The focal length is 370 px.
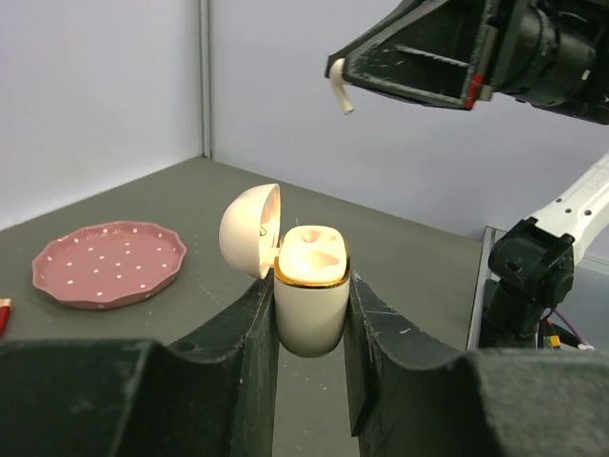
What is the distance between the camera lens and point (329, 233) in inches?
5.04

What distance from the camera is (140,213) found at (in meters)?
0.678

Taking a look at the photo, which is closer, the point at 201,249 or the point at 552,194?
the point at 201,249

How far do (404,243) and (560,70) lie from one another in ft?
1.476

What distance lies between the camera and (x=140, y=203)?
0.714 metres

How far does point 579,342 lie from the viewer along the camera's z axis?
50.1 cm

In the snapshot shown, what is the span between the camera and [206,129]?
98.0 cm

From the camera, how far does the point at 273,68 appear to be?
0.838m

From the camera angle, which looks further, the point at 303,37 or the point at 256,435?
the point at 303,37

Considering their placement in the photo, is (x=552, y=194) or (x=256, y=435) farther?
(x=552, y=194)

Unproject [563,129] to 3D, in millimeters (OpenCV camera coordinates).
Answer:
(447, -176, 646)

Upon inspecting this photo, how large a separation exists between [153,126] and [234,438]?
0.882 metres

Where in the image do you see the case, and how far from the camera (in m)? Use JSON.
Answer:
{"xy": [311, 296], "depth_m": 0.101}

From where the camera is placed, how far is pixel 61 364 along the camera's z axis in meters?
0.033

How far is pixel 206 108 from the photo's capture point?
95.2 centimetres

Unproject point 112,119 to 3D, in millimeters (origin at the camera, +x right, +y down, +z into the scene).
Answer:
(-394, -220, 739)

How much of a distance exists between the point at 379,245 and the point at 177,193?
420 millimetres

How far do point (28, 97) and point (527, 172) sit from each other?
34.69 inches
